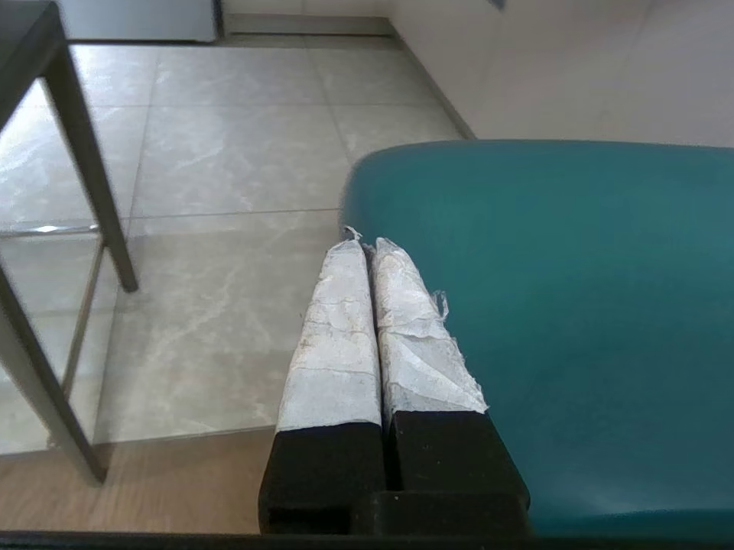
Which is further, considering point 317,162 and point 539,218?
point 317,162

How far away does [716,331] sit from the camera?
273 millimetres

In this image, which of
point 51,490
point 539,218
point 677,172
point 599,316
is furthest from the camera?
point 51,490

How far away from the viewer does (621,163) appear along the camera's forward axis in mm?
393

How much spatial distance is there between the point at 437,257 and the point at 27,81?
1.735 feet

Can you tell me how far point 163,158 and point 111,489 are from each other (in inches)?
37.69

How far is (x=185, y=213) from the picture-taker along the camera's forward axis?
1.231 meters

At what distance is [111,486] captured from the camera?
74.5 centimetres

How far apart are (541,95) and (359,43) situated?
1.200m

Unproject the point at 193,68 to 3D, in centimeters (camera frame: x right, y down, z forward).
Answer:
(-64.9, -77.4, 180.9)

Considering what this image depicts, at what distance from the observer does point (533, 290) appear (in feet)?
0.923

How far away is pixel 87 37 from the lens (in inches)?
73.43

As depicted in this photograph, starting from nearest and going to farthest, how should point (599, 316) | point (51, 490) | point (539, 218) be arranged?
1. point (599, 316)
2. point (539, 218)
3. point (51, 490)

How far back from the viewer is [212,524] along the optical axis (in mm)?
734

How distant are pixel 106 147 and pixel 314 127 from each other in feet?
2.099

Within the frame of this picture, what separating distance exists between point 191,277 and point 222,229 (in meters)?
0.177

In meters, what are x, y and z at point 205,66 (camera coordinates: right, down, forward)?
(-0.611, -0.786, 1.829)

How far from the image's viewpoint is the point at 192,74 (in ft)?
5.835

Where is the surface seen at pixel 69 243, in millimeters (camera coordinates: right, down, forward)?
(-698, -75, 1102)

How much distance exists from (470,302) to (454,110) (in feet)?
4.863

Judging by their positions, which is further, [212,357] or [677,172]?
[212,357]

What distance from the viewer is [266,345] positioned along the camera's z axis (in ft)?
3.229

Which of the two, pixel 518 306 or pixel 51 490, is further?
pixel 51 490
